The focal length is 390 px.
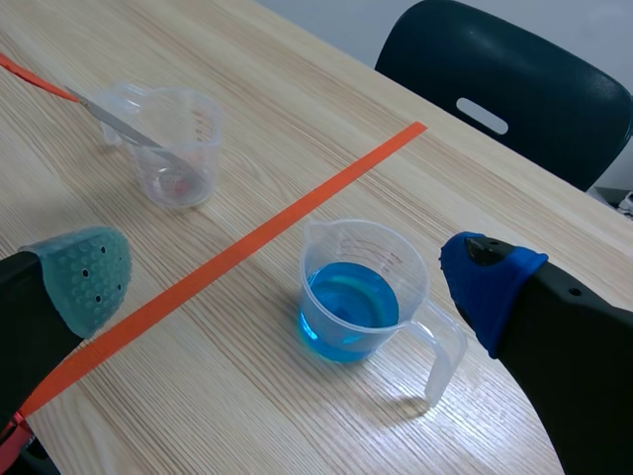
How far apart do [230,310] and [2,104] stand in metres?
0.378

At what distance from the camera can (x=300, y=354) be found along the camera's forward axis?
1.051 feet

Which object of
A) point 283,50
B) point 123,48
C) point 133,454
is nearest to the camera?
point 133,454

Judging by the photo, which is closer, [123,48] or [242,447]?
[242,447]

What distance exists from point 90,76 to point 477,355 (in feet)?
1.857

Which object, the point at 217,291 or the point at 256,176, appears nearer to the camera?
the point at 217,291

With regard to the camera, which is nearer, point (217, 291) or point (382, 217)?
point (217, 291)

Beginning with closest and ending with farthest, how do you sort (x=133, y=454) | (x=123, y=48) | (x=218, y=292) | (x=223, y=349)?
(x=133, y=454) → (x=223, y=349) → (x=218, y=292) → (x=123, y=48)

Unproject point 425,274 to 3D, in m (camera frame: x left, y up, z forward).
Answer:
(-0.075, -0.029, 0.283)

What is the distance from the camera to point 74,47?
534 millimetres

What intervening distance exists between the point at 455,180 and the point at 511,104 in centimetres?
29.8

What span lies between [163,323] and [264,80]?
0.386 metres

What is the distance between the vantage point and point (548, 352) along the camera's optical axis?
3.29 inches

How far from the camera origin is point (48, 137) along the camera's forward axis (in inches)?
16.62

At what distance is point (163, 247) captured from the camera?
0.361m

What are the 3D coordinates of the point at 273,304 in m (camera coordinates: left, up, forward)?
(0.044, -0.061, 0.344)

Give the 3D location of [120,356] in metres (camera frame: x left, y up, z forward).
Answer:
(0.156, -0.093, 0.294)

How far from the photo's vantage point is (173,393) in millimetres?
285

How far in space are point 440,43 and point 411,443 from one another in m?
0.672

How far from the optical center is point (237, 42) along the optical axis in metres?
0.616

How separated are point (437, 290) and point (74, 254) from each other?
13.58 inches

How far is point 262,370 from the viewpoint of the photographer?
1.006 ft

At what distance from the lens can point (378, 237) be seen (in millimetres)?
307
